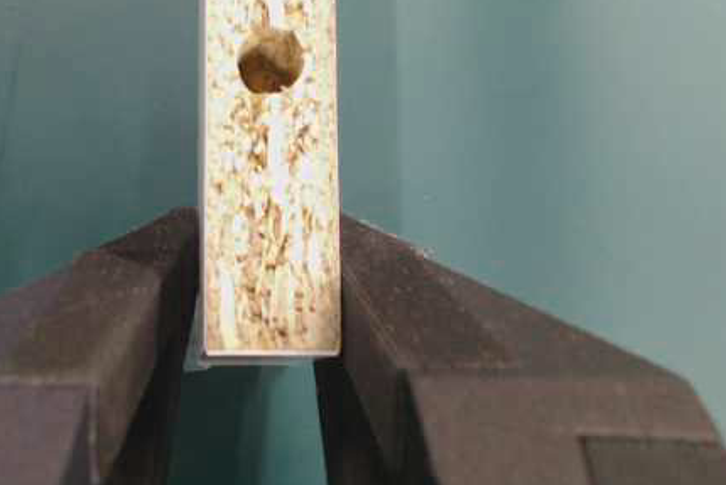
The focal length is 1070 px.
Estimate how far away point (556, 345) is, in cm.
9.4
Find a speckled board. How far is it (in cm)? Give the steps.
Position in the image: (270, 176)
Edges: (203, 80), (335, 80)
Size in pixels = 335 − 203 = 132 px
True size ≈ 1.4 cm
Depth = focal length × true size ÷ size in pixels = 1070 × 1.4 ÷ 132 = 11.3 cm
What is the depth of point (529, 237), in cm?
17.2
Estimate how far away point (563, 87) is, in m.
0.176
